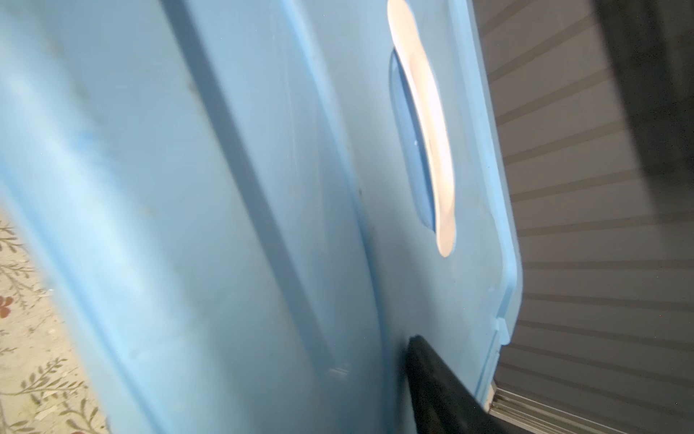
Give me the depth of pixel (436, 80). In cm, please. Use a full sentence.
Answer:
Seen from the camera, pixel (436, 80) lies at a depth of 12.9 cm.
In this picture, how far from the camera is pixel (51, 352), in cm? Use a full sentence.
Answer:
Relative to the camera, pixel (51, 352) sits at a depth of 17.8 cm.
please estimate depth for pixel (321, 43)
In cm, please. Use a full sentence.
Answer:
Pixel (321, 43) sits 6.6 cm from the camera.
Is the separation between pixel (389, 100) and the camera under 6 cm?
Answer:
no
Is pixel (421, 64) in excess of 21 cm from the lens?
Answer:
no
